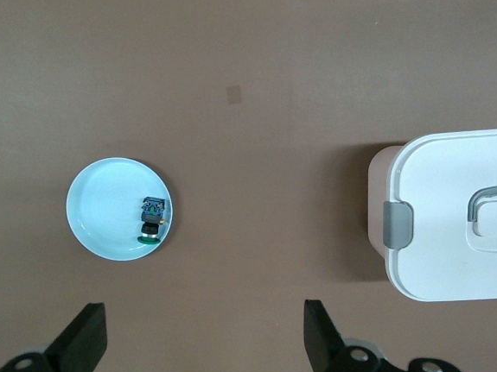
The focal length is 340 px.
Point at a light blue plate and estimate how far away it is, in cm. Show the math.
Position in the image: (107, 193)
Endpoints: (66, 209), (172, 209)
Apparent size = 172 - 66 = 106 px
Actual size ≈ 18.5 cm
Distance from the camera = focal length · actual size / apparent size = 340 · 18.5 / 106 = 59.3 cm
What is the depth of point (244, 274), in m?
0.62
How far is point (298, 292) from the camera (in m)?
0.63
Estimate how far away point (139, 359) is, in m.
0.65
